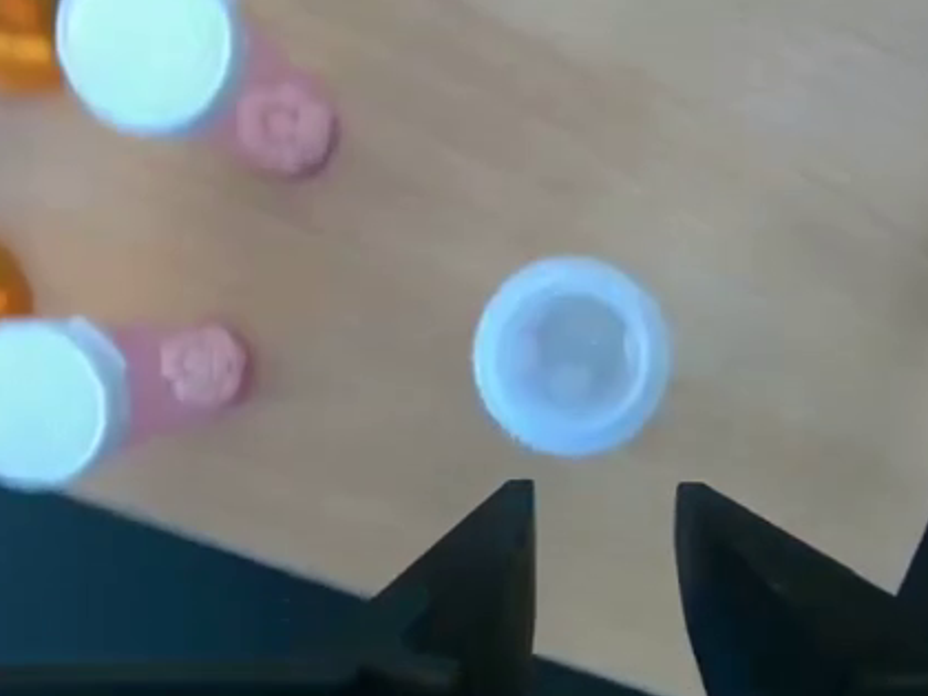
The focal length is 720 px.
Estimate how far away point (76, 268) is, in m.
0.17
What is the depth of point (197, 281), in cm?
17.3
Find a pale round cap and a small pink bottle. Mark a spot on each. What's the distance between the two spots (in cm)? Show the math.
Pale round cap: at (146, 34), depth ≈ 10.0 cm
Small pink bottle: at (175, 71), depth ≈ 10.0 cm
Offset in the image plane ≈ 0.6 cm
Depth offset = 10.0 - 10.0 = 0.0 cm
Total distance = √(offset in the image plane² + depth offset²) = √(0.6² + 0.0²) = 0.6 cm
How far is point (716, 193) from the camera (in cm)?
16.7
